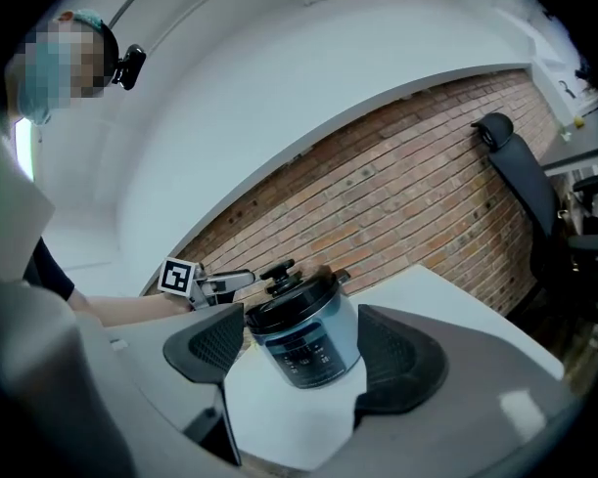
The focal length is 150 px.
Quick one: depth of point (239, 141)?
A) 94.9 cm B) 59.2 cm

B

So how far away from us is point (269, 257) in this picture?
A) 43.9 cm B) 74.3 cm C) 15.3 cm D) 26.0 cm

B

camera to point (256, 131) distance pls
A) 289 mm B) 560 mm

B

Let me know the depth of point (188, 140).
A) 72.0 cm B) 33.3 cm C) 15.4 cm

A

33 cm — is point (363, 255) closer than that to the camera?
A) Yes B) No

B

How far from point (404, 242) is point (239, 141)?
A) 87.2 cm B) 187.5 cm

A

